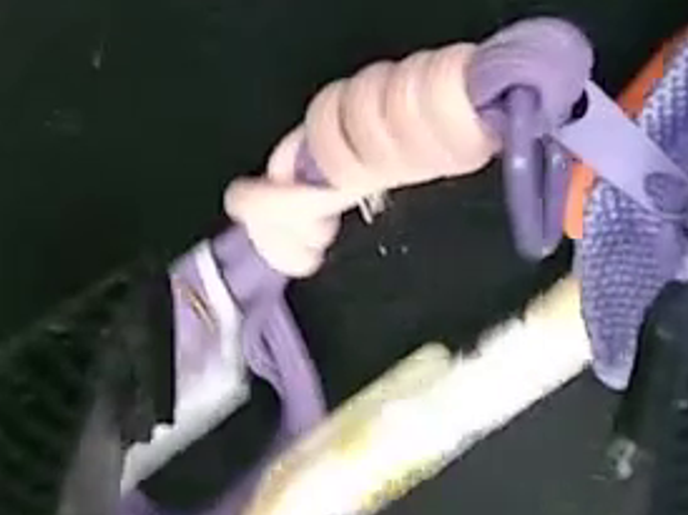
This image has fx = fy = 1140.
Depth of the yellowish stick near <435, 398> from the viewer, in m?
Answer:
0.188 m.
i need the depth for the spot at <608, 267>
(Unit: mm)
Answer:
148 mm.
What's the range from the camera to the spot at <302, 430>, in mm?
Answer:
209 mm.
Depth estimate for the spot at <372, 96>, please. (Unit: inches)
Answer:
5.6 in.
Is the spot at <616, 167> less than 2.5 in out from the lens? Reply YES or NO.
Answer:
NO.
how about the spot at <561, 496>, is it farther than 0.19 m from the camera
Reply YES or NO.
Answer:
YES.
